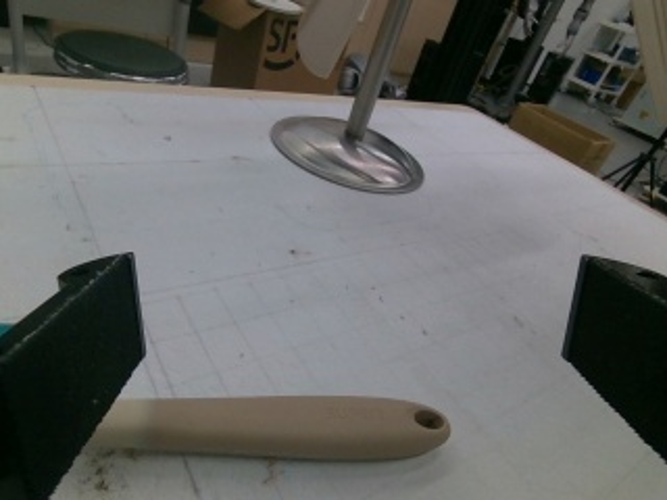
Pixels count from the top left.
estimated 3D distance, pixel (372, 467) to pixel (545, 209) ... 36.6 cm
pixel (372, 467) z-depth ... 17.8 cm
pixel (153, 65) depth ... 108.3 cm
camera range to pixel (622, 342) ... 7.8 cm
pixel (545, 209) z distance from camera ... 46.1 cm
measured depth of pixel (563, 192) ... 52.4 cm
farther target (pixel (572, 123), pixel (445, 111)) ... pixel (572, 123)
